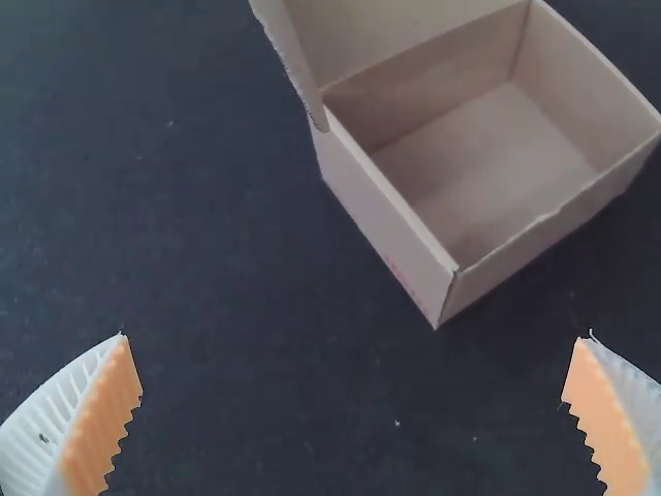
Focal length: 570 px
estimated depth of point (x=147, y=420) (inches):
12.4
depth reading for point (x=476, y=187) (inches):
14.4
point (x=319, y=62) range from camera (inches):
11.3
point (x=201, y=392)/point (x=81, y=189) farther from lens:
point (x=81, y=189)
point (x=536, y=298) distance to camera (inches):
13.3
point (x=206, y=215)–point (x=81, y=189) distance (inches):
4.4
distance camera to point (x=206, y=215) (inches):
14.5
